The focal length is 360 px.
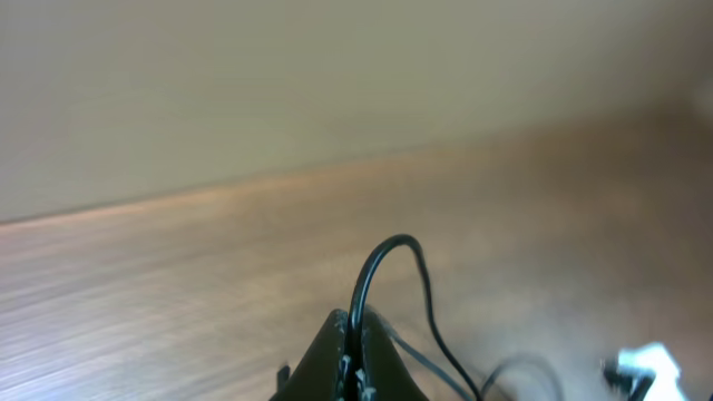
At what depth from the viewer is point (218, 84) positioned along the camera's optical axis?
349 millimetres

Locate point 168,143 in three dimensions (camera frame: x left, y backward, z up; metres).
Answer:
(0.203, -0.386, 0.063)

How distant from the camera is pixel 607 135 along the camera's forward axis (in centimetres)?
62.3

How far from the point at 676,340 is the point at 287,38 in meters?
0.544

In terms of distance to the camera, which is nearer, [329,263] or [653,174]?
[329,263]

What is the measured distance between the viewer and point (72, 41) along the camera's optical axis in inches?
10.88

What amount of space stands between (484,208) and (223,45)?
0.372 meters

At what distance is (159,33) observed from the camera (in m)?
0.293

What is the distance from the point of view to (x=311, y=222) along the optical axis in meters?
0.449

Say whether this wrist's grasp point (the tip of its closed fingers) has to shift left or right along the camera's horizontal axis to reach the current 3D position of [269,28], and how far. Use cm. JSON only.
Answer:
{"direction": "left", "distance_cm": 7.8}

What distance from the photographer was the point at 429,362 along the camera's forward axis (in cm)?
36.9

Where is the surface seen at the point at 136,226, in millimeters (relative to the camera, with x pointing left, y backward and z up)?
(256, -416, -29)

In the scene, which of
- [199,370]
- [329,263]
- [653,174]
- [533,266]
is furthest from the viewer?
[653,174]

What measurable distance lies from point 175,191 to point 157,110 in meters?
0.122

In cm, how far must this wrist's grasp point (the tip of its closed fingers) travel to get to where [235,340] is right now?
30.8

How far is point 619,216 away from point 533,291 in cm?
20.9

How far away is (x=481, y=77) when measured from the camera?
0.470 metres

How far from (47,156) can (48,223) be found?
3.94 inches

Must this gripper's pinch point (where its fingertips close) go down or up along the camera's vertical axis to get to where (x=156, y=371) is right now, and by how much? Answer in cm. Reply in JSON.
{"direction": "down", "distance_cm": 12.5}

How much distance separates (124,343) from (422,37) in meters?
0.432

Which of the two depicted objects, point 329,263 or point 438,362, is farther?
point 329,263

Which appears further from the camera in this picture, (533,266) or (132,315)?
(533,266)

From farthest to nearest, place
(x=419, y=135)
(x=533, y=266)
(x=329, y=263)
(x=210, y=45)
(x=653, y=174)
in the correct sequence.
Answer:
(x=653, y=174)
(x=419, y=135)
(x=533, y=266)
(x=329, y=263)
(x=210, y=45)

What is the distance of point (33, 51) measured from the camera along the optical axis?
10.76 inches

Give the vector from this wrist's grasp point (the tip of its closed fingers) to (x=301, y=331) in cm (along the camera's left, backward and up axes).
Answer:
(5.7, -27.6, -10.0)

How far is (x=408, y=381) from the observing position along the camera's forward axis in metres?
0.060

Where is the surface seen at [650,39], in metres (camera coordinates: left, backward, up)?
(-0.429, -0.524, 0.238)
